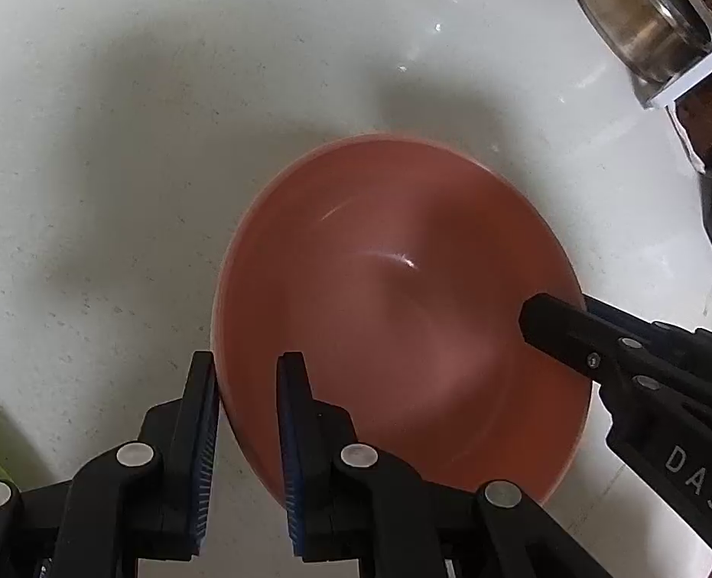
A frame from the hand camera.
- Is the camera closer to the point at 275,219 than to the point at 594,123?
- Yes.
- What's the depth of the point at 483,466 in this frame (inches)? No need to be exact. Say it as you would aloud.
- Six inches.
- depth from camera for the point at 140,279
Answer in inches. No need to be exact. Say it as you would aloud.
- Seven inches.
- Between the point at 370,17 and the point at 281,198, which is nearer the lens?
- The point at 281,198.
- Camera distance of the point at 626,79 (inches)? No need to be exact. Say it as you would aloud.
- Fifteen inches.
